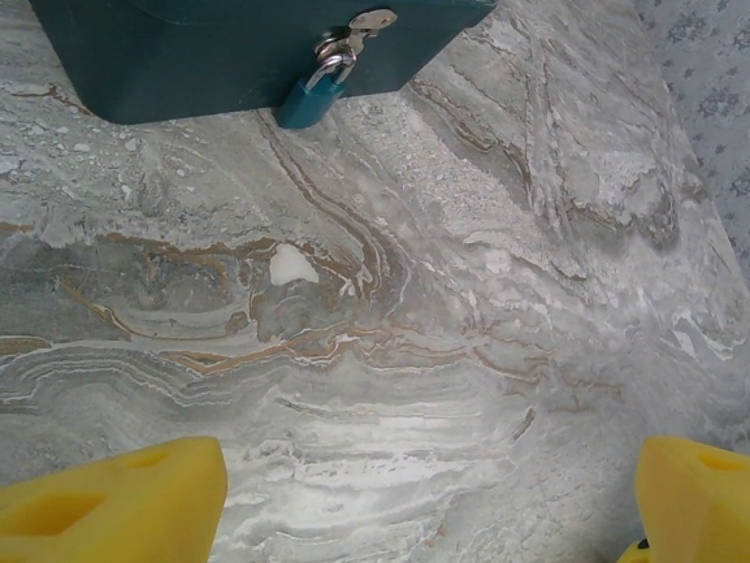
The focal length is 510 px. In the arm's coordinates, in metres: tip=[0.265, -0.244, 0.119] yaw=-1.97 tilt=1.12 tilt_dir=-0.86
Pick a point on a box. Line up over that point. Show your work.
Box: at (196, 39)
Going straight down, the gripper lands at: (204, 492)
Error right in the image: about -0.048 m
Error up in the image: about 0.120 m
Image right, in the arm's axes = (cos(yaw), sin(yaw)) = (cos(-1.97), sin(-1.97)) = (-0.389, -0.921)
Image up, in the arm's axes = (-sin(yaw), cos(yaw)) = (0.921, -0.389)
Move = error right * image right + error up * image up = -0.048 * (-0.389, -0.921) + 0.120 * (0.921, -0.389) = (0.129, -0.002) m
New position = tip + move = (0.265, -0.244) + (0.129, -0.002) = (0.394, -0.246) m
Distance to move = sqrt(0.129^2 + (-0.002)^2) = 0.129 m
Lined up before moving (within 0.02 m)? 0.129 >= 0.02, so no
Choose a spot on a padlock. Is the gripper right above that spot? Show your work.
Padlock: at (315, 91)
Going straight down, the gripper lands at: (204, 492)
Error right in the image: about 0.003 m
Error up in the image: about 0.151 m
Image right, in the arm's axes = (cos(yaw), sin(yaw)) = (cos(-1.97), sin(-1.97)) = (-0.389, -0.921)
Image up, in the arm's axes = (-sin(yaw), cos(yaw)) = (0.921, -0.389)
Move = error right * image right + error up * image up = 0.003 * (-0.389, -0.921) + 0.151 * (0.921, -0.389) = (0.138, -0.062) m
New position = tip + move = (0.265, -0.244) + (0.138, -0.062) = (0.403, -0.306) m
Distance to move = sqrt(0.138^2 + (-0.062)^2) = 0.151 m
Lined up (within 0.02 m)? 0.151 >= 0.02, so no
